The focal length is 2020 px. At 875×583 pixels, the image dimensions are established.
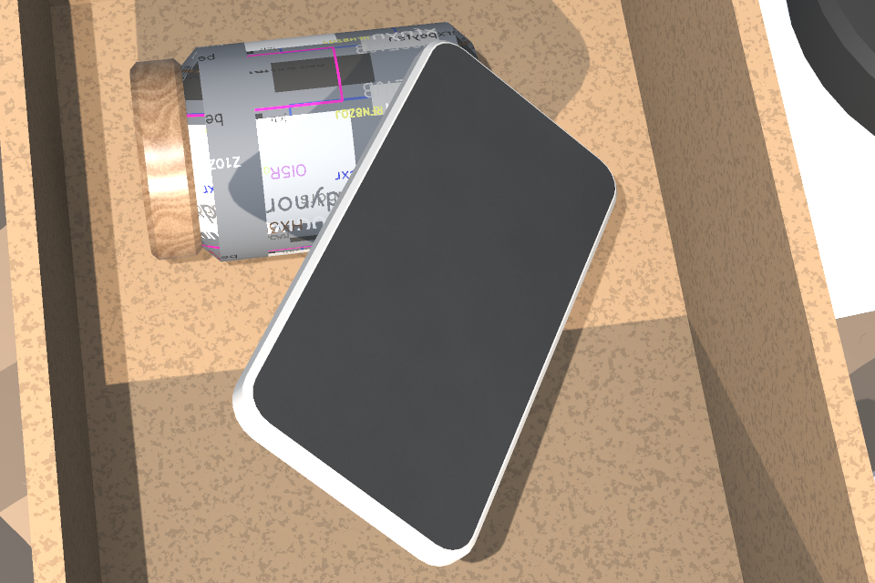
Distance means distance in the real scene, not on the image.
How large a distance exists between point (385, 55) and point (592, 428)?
0.129 metres

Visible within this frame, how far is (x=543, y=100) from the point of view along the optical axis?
652mm

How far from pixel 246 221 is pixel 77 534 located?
0.111 metres

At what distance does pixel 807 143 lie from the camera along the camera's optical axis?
656 millimetres

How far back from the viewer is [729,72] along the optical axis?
54.5 centimetres

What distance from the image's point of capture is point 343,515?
1.953 ft

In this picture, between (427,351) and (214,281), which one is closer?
(427,351)

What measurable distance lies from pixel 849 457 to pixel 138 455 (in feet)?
0.718

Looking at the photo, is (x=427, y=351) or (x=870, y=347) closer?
(x=427, y=351)

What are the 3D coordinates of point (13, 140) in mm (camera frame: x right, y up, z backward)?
(-106, 38, -506)

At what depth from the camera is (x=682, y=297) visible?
62.9 centimetres

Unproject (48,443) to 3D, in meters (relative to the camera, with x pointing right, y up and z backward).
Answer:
(-0.092, -0.036, -0.477)

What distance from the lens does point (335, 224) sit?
519 mm

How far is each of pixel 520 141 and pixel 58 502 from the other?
175 mm

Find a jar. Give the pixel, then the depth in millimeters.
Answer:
(262,135), 572 millimeters

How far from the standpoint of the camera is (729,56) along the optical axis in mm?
543

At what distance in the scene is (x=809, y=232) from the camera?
1.673 feet
